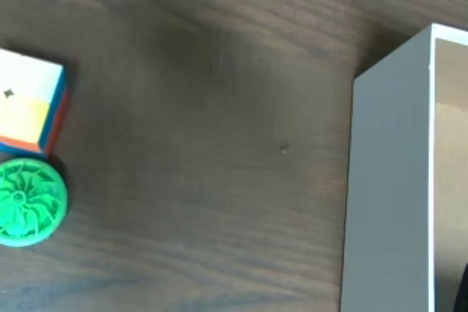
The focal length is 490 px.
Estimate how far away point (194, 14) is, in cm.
37.9
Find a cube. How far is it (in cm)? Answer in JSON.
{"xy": [9, 99], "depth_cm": 27.9}
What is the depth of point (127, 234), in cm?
32.1
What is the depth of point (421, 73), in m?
0.296
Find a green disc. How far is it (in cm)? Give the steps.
Pixel: (21, 203)
Endpoints: (21, 158), (21, 246)
Size in pixels = 246 − 158 = 88 px
Real size ≈ 5.1 cm
Depth = focal length × real size ÷ size in pixels = 490 × 5.1 ÷ 88 = 28.4 cm
